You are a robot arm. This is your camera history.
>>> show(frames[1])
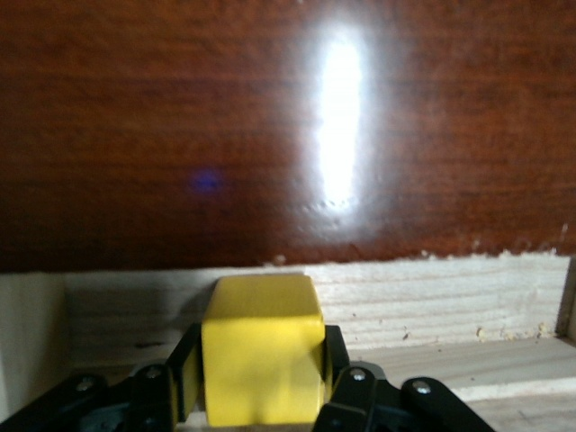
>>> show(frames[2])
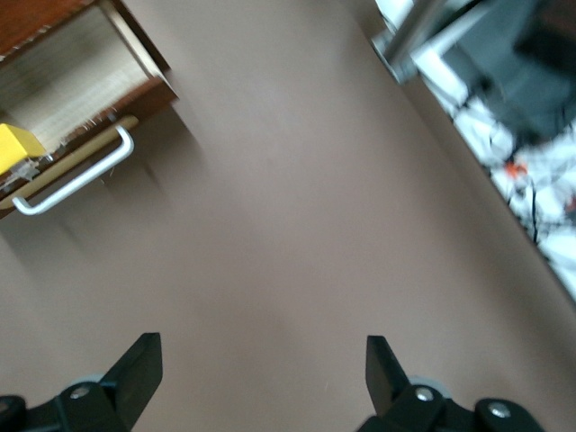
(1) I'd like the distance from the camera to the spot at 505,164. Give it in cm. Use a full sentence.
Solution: The range from the camera to the spot at 505,164 is 51.3 centimeters.
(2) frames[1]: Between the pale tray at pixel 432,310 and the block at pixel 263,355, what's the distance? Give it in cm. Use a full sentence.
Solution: The segment joining the pale tray at pixel 432,310 and the block at pixel 263,355 has a length of 11.7 centimeters.
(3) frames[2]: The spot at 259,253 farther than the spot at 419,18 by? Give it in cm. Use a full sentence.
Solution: Compared with the spot at 419,18, the spot at 259,253 is farther from the lens by 12.1 centimeters.
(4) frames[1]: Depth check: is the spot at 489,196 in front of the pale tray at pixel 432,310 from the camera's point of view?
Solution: Yep
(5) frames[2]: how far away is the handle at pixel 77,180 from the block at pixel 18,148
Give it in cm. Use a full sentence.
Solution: A straight line from the block at pixel 18,148 to the handle at pixel 77,180 would be 8.3 centimeters long.
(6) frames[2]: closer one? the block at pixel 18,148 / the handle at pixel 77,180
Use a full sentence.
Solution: Of the two, the block at pixel 18,148 and the handle at pixel 77,180, the one nearest the camera is the block.
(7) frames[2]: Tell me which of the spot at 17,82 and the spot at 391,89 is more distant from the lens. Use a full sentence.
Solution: Comparing the spot at 391,89 and the spot at 17,82, the more distant object is the spot at 391,89.
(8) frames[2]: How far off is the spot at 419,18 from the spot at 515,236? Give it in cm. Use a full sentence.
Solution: In the real scene, the spot at 515,236 and the spot at 419,18 are separated by 40.0 centimeters, point to point.
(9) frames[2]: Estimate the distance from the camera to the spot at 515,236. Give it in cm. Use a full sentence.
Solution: The spot at 515,236 has a depth from the camera of 60.9 centimeters.
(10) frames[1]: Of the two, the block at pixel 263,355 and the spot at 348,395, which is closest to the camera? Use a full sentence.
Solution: Depth-wise, of the block at pixel 263,355 and the spot at 348,395, the nearer is the spot at 348,395.
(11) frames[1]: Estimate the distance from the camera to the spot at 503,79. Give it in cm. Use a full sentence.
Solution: The spot at 503,79 appears at a camera distance of 9.5 centimeters.
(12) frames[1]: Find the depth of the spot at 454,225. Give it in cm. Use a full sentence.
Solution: Looking through the camera, the spot at 454,225 is about 10.0 centimeters away.
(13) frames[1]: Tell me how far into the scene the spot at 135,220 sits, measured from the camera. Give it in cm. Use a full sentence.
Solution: The camera is separated from the spot at 135,220 by 8.6 centimeters.
